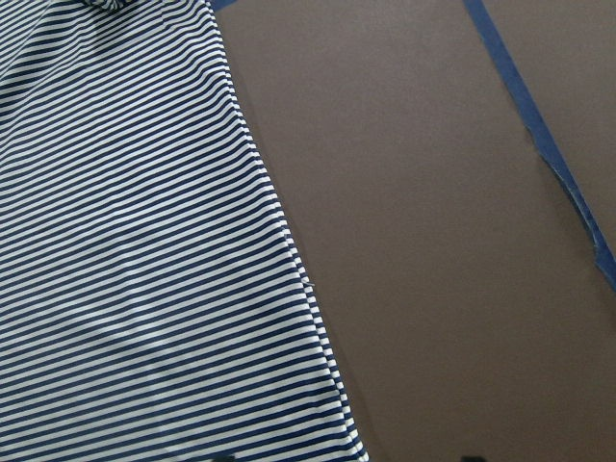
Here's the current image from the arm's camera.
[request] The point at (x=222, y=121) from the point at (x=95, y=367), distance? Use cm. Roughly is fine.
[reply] 18 centimeters
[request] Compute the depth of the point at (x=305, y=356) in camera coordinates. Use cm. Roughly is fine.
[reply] 26 centimeters
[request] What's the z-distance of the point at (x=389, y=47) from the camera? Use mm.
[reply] 282 millimeters
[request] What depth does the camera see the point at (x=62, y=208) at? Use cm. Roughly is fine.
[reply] 32 centimeters
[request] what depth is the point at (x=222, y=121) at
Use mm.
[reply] 300 millimeters
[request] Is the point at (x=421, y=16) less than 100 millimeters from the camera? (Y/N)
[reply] N
